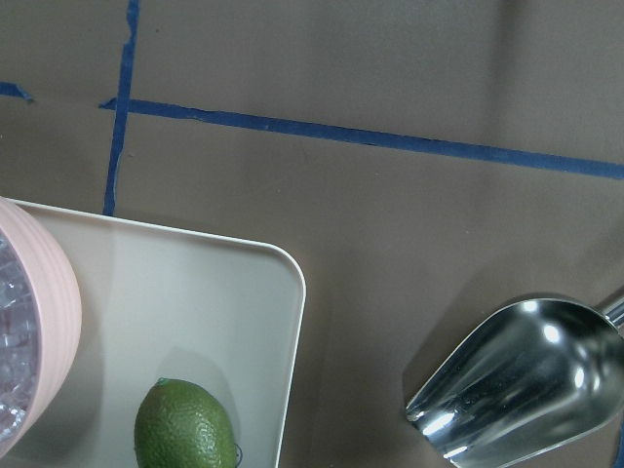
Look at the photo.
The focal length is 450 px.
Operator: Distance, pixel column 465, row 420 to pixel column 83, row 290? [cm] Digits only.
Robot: 30.5
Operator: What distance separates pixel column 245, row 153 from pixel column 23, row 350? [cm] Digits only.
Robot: 20.7
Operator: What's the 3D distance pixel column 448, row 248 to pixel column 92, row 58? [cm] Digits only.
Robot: 30.7
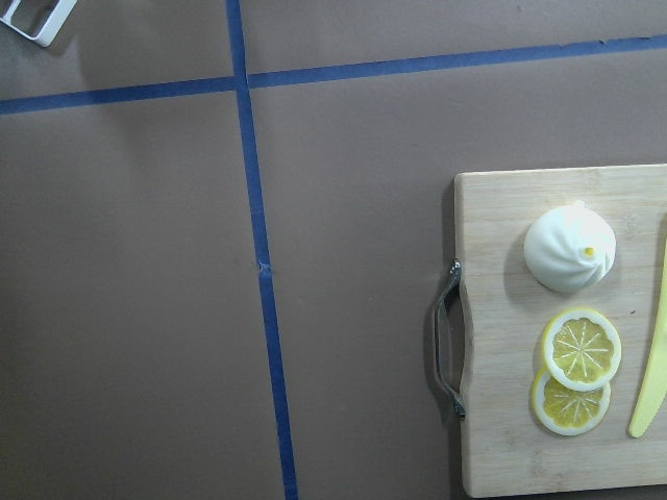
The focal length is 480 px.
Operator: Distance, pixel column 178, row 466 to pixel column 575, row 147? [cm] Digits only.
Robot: 38.0
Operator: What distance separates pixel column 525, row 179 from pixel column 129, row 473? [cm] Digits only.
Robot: 36.1
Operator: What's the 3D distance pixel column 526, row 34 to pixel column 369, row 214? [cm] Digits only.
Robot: 17.4
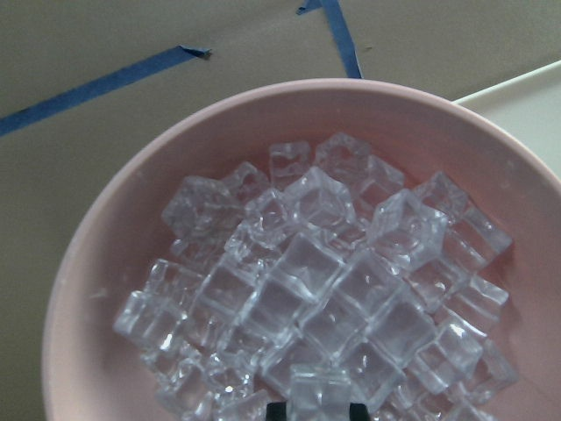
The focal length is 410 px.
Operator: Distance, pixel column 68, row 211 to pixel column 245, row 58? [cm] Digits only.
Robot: 15.4
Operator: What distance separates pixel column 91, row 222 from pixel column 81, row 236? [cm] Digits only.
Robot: 0.7
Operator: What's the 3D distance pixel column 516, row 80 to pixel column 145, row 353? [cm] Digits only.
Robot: 26.2
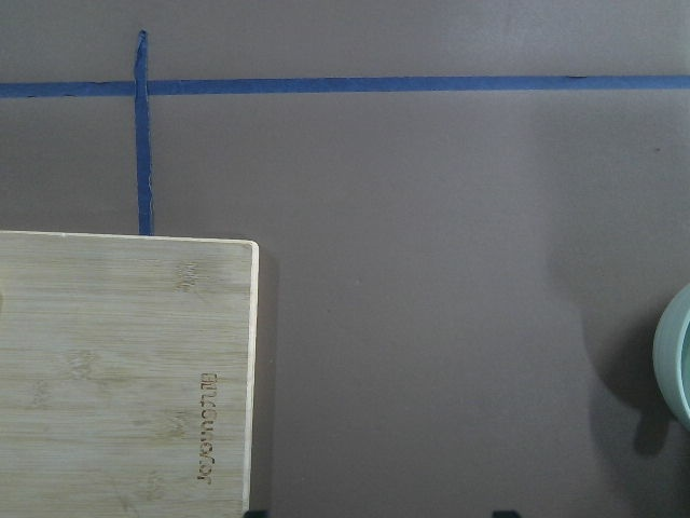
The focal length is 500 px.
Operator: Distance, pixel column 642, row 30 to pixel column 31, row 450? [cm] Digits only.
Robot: 50.7
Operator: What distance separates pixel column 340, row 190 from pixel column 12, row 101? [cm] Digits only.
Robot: 22.5
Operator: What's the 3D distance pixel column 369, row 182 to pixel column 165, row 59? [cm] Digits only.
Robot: 16.1
